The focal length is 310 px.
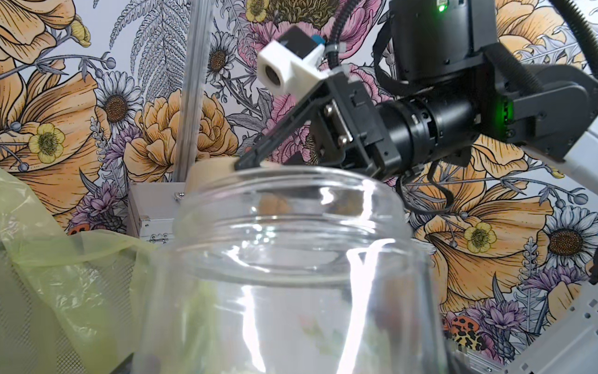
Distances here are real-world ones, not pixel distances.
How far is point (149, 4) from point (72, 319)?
59.0 centimetres

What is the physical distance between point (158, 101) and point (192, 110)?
0.104 metres

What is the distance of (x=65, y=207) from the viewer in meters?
0.595

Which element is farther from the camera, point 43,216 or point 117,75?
point 117,75

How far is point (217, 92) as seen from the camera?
819 mm

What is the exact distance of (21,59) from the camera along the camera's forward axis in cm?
46.2

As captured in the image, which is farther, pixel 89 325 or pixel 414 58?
pixel 89 325

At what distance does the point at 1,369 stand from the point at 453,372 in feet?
1.297

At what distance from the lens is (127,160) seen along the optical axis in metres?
0.706

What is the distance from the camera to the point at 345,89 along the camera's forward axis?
204 mm

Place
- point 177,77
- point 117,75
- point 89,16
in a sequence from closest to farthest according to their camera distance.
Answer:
point 89,16
point 117,75
point 177,77

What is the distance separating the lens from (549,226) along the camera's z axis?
2.089 ft

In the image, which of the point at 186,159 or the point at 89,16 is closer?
the point at 89,16

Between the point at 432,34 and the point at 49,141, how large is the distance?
607 millimetres

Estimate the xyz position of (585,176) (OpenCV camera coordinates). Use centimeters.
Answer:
(23.8, -0.8, 26.5)

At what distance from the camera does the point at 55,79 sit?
0.515m

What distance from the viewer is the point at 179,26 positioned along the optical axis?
735mm

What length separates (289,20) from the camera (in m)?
0.716

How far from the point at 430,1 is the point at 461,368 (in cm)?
22.9

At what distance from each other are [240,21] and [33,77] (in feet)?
1.441

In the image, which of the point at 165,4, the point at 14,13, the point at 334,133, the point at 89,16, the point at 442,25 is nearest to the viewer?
the point at 334,133

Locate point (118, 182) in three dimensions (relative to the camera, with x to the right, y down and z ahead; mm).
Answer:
(-407, -10, 698)

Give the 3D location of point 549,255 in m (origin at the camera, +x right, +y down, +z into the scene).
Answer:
(0.514, 0.133, 0.649)
